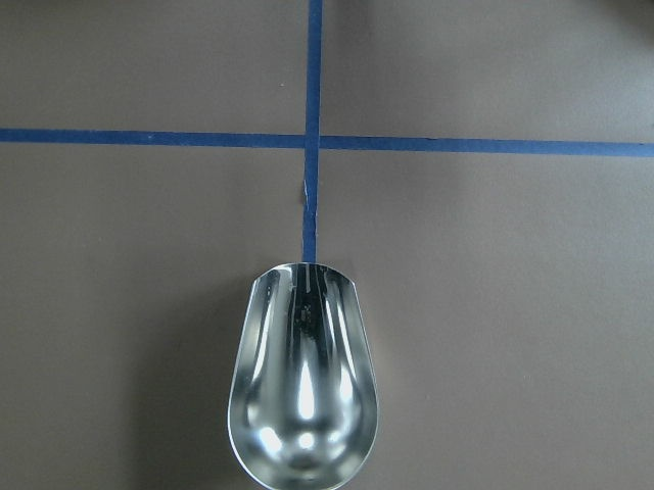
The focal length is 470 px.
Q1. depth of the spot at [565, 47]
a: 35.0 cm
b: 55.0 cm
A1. a

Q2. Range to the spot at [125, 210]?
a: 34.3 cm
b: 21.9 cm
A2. a

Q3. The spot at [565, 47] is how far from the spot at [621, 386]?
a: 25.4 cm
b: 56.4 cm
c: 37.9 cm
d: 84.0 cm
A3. a

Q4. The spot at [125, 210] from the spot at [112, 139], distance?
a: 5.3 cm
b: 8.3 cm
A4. a

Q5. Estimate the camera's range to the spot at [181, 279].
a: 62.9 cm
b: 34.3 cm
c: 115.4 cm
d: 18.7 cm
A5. b

